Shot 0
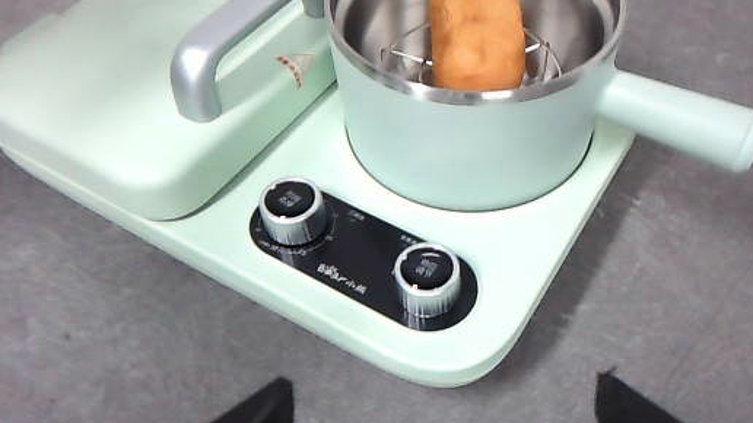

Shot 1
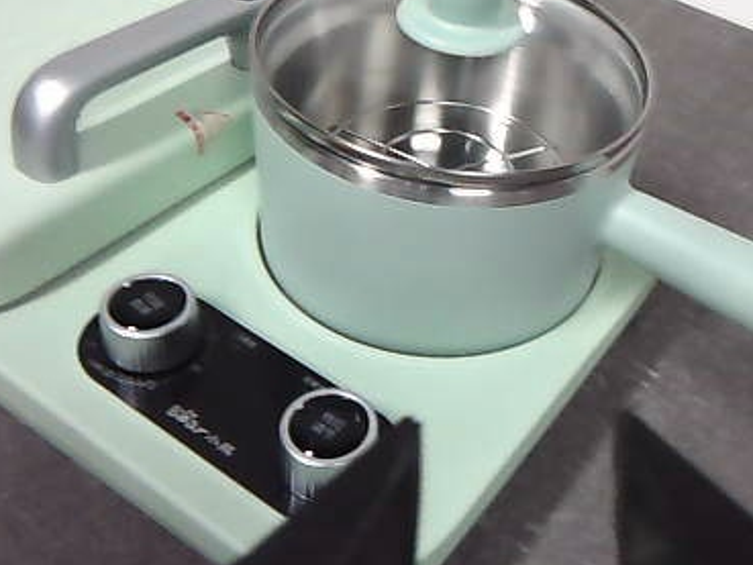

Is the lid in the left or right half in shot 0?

left

